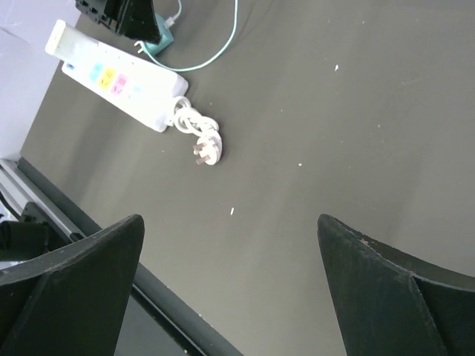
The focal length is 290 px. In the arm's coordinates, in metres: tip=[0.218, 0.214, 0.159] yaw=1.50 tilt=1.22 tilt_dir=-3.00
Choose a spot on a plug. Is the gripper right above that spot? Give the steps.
Plug: pixel (208, 147)
Where the gripper would land: (311, 241)
Error right in the picture ~ -0.102 m
Error up in the picture ~ 0.107 m
Picture right, in the arm's axes = (cos(yaw), sin(yaw)) = (cos(1.50), sin(1.50)) = (0.071, 0.997)
Picture up, in the arm's axes = (-sin(yaw), cos(yaw)) = (-0.997, 0.071)
Move = error right * picture right + error up * picture up = -0.102 * (0.071, 0.997) + 0.107 * (-0.997, 0.071) = (-0.114, -0.094) m
Target = tip + move = (0.218, 0.214) + (-0.114, -0.094) = (0.104, 0.120) m
Length of the move = sqrt((-0.114)**2 + (-0.094)**2) = 0.148 m
Lined up (within 0.02 m)? 0.148 >= 0.02, so no
